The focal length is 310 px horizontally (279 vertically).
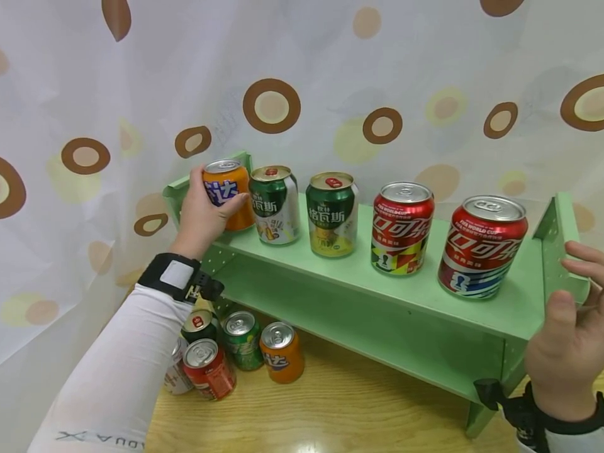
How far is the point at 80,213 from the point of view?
1.849ft

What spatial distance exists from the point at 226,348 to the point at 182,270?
0.219 meters

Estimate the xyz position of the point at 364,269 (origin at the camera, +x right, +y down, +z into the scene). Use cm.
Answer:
(8.1, 6.1, 40.3)

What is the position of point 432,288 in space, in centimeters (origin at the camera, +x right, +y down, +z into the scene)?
(15.3, 8.0, 36.3)

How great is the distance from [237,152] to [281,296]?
1.003 ft

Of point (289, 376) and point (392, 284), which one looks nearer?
point (392, 284)

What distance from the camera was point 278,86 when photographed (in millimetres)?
532

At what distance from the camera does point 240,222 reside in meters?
0.493

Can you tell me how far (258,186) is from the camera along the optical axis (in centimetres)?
40.2

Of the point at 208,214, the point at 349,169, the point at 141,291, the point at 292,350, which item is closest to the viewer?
the point at 141,291

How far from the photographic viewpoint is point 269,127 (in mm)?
577

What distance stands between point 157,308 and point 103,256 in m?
0.331

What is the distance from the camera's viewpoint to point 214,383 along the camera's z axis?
49.0cm

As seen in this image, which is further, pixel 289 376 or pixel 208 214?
pixel 289 376

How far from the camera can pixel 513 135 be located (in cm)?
61.0

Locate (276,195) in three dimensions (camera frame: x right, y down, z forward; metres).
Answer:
(-0.034, -0.045, 0.408)

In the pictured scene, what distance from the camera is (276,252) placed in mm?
443

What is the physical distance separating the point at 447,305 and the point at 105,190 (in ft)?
2.059

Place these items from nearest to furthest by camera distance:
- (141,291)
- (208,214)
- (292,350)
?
(141,291)
(208,214)
(292,350)

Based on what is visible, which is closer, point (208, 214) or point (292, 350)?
point (208, 214)

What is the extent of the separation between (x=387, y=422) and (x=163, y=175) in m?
0.593

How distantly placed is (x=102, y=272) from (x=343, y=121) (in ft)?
1.813

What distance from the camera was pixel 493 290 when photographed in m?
0.324
